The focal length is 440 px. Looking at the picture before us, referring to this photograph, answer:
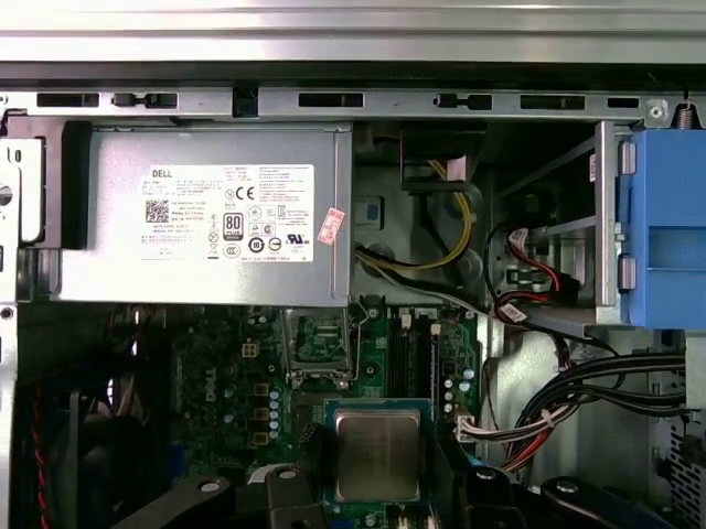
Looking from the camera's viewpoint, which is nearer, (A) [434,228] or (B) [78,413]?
(B) [78,413]

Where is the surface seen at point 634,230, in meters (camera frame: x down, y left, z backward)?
(-0.017, -0.118, -0.181)

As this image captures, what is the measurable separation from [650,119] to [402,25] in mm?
111

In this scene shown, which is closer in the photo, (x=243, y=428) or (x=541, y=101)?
(x=541, y=101)

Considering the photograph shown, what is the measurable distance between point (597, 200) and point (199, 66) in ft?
0.571

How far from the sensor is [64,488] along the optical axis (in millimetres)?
192

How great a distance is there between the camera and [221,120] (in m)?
0.190

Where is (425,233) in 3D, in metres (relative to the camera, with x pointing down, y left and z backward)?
(-0.029, -0.058, -0.341)

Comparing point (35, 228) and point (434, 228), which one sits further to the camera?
point (434, 228)

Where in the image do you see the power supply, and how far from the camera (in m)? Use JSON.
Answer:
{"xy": [210, 214], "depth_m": 0.192}

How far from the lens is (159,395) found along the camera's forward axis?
278mm

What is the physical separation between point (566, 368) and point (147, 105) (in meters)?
0.282

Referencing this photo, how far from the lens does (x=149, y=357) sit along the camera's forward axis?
292 millimetres

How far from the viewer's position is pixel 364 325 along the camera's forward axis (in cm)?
33.1

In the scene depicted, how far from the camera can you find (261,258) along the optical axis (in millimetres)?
192

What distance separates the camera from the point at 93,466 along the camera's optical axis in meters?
0.214

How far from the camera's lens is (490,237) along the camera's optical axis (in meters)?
0.333

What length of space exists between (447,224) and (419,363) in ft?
0.358
